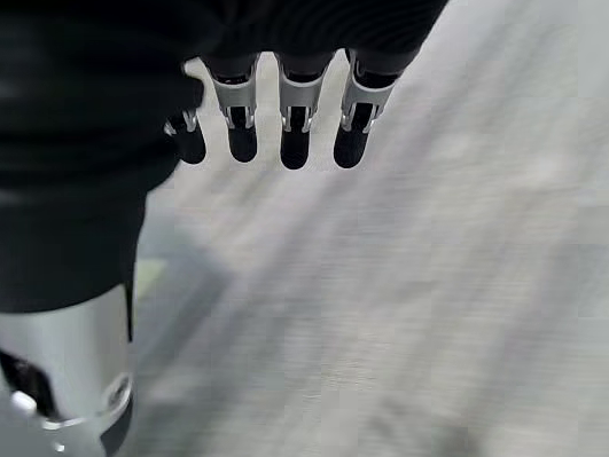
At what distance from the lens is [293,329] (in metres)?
0.392

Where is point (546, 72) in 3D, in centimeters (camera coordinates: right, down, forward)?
(31.1, -20.1, 51.5)

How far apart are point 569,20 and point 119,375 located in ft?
2.306

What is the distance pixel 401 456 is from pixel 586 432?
0.150 metres

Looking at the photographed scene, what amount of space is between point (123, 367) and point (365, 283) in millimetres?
364

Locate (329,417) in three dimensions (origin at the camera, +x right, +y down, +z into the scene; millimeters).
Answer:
(24, 188, 358)

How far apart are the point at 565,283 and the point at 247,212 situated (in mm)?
354

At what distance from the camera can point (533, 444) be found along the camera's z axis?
32.1 cm

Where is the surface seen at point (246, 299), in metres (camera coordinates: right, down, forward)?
(-0.069, 0.084, 0.419)

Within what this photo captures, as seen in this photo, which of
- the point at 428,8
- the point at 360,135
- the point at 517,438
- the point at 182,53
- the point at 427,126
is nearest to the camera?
the point at 182,53

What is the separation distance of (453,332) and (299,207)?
22.3cm

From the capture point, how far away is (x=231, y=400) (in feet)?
1.196

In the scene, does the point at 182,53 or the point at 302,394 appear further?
the point at 302,394

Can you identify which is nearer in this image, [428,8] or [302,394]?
[428,8]

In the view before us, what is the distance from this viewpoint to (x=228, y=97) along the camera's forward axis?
12.9 centimetres

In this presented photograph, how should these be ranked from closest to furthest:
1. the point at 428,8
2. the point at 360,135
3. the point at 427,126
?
1. the point at 428,8
2. the point at 360,135
3. the point at 427,126

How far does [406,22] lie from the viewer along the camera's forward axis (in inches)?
3.10

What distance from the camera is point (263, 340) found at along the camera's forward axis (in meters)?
0.390

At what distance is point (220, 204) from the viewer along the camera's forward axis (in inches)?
19.82

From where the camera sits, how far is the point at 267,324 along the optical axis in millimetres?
398

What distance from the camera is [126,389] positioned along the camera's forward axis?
7.0 centimetres

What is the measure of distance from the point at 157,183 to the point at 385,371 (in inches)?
14.28

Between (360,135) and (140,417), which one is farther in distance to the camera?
(140,417)
